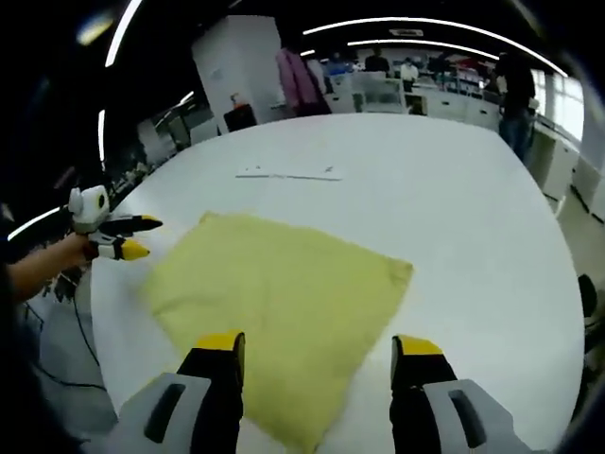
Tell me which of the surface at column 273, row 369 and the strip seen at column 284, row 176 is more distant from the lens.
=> strip seen at column 284, row 176
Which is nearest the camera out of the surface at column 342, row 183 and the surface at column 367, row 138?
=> surface at column 342, row 183
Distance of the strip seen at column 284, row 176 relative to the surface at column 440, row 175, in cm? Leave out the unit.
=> 31.2
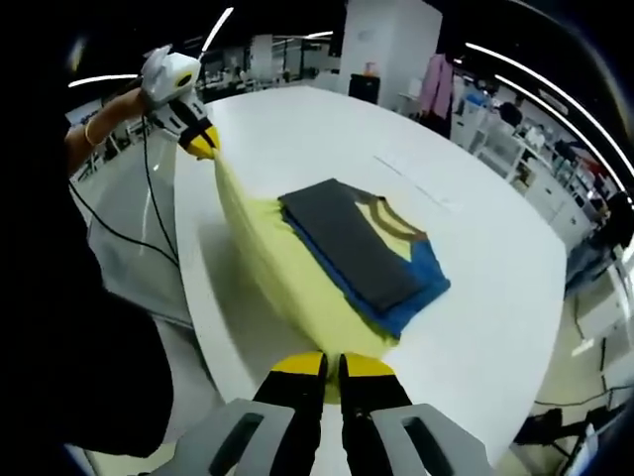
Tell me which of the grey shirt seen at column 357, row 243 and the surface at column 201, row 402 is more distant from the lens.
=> grey shirt seen at column 357, row 243
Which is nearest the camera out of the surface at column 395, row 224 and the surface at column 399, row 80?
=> surface at column 395, row 224
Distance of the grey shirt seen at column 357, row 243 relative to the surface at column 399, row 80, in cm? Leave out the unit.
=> 300.4
